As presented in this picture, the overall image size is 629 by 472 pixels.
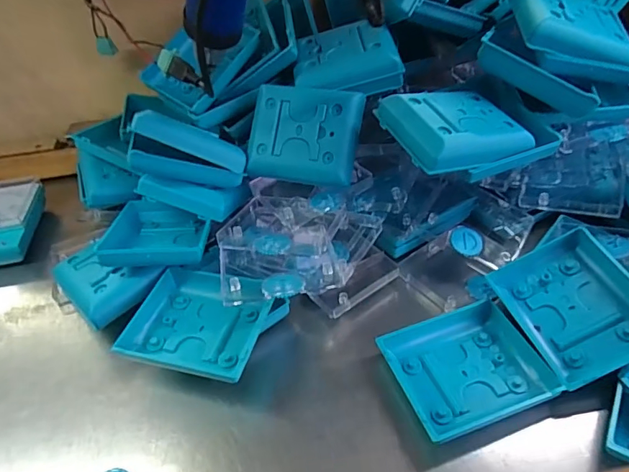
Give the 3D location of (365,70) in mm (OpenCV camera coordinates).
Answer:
(52, -167, 460)

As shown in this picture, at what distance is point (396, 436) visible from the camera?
0.345m

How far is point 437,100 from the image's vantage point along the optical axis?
0.409m

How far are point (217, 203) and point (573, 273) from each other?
1.104 ft

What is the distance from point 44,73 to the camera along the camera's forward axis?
0.606 metres

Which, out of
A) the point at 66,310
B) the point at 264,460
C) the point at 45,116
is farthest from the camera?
the point at 45,116

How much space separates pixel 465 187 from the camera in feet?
1.631

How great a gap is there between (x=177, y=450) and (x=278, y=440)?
0.079 metres

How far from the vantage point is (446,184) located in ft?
1.584

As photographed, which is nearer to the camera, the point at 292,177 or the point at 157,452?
the point at 157,452

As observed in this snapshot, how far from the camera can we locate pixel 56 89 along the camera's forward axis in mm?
617

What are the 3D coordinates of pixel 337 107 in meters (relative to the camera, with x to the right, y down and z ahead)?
(0.022, -0.121, 0.432)

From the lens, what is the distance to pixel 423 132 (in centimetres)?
37.3

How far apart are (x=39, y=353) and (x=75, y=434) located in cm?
9.9

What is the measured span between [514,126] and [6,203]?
21.65 inches

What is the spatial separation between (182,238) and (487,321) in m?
0.304

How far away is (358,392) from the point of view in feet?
1.242

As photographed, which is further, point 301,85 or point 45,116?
point 45,116

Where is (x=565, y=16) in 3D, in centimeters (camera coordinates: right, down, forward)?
(22.8, -19.9, 41.5)

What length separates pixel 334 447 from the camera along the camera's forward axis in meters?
0.339

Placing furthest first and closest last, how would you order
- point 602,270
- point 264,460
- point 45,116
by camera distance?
point 45,116 > point 602,270 > point 264,460

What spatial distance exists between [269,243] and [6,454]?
0.263 metres
